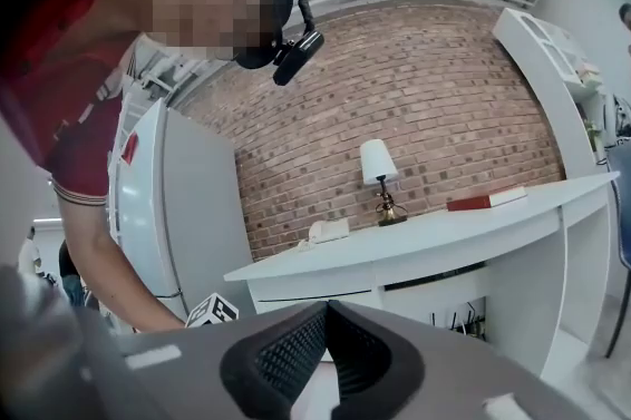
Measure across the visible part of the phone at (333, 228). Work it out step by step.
Real span ≈ 17.0 cm
Opposite edges: (309, 234), (348, 226)
Span in the image = √((348 − 309)² + (234 − 226)²) = 40 px
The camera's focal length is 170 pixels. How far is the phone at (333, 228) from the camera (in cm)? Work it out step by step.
Depth = focal length × real span / span in the image = 170 × 17.0 / 40 = 72.2 cm
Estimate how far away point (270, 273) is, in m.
0.325
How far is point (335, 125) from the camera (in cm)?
88.7
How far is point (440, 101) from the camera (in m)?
0.735
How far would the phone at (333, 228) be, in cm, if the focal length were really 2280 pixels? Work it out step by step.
Depth = focal length × real span / span in the image = 2280 × 17.0 / 40 = 969.0 cm
